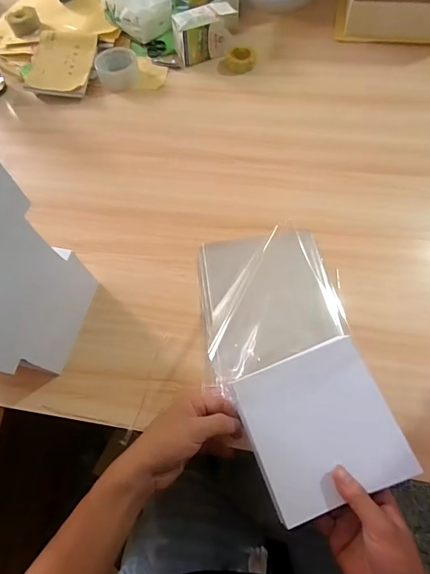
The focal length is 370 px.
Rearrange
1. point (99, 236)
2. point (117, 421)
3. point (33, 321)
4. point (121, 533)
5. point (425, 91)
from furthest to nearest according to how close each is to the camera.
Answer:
point (425, 91), point (99, 236), point (117, 421), point (33, 321), point (121, 533)

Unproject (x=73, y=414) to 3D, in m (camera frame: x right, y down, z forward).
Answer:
(-0.194, 0.173, 0.511)

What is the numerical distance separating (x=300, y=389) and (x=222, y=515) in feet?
1.06

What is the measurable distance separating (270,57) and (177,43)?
8.28 inches

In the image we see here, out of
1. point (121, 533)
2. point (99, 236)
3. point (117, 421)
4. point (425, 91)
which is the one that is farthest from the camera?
point (425, 91)

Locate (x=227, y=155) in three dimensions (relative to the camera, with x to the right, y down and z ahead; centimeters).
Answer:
(2.5, -26.4, 72.7)

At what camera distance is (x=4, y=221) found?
362 millimetres

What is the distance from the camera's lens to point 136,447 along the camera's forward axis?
0.40 m

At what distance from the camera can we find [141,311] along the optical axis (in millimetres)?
572

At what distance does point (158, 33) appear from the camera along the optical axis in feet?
2.77

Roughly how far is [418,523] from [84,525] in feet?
3.80

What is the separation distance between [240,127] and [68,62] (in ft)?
1.37

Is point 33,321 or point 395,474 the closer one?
point 395,474

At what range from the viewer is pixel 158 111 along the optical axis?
0.78 metres

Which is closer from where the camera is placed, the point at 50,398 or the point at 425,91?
the point at 50,398

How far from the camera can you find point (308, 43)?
81.9 cm

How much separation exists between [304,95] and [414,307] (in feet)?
1.60

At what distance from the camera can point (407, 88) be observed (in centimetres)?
75.9

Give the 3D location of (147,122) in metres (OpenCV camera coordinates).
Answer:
(-0.143, -0.352, 0.765)

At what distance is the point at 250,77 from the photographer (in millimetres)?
798

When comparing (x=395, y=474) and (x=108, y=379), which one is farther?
(x=108, y=379)

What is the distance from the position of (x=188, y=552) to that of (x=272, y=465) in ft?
0.77

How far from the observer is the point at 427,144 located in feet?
2.36
